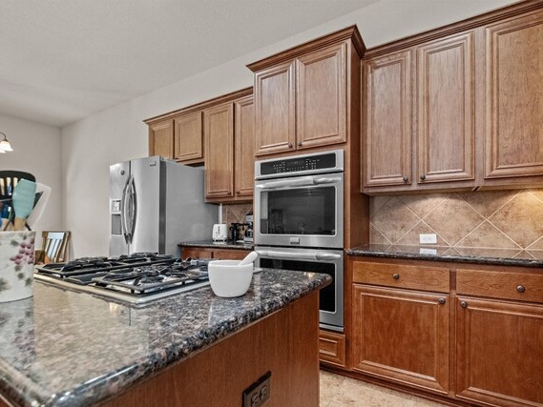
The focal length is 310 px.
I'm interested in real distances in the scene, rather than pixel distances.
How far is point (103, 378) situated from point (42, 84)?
4856 mm

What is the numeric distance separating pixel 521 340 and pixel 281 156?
6.08 ft

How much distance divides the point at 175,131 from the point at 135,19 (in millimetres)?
1167

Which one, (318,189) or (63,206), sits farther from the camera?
(63,206)

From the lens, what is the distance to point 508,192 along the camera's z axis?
6.87ft

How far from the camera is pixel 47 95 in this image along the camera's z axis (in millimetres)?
4418

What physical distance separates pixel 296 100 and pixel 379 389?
2.10 metres

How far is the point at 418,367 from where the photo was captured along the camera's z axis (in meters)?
1.86

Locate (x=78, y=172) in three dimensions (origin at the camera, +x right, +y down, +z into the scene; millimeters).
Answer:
(-3202, -526, 5333)

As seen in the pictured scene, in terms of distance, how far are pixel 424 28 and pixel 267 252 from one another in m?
2.12

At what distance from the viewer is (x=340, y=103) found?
87.1 inches

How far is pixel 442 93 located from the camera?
208cm

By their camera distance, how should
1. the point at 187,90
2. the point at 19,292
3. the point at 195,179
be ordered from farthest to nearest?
1. the point at 187,90
2. the point at 195,179
3. the point at 19,292

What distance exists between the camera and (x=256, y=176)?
2589mm

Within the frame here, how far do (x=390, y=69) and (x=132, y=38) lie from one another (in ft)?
8.10

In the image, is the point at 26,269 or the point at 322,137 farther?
the point at 322,137

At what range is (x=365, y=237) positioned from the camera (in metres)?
2.45

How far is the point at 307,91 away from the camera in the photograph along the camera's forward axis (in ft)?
7.76

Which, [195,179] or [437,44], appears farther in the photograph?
[195,179]

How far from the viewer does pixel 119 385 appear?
1.39ft

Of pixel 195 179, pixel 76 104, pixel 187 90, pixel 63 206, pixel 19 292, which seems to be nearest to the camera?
pixel 19 292

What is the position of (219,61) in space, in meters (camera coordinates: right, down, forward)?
(-0.58, -1.62, 3.60)

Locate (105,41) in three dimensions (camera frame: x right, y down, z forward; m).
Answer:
(-1.63, -1.60, 3.15)
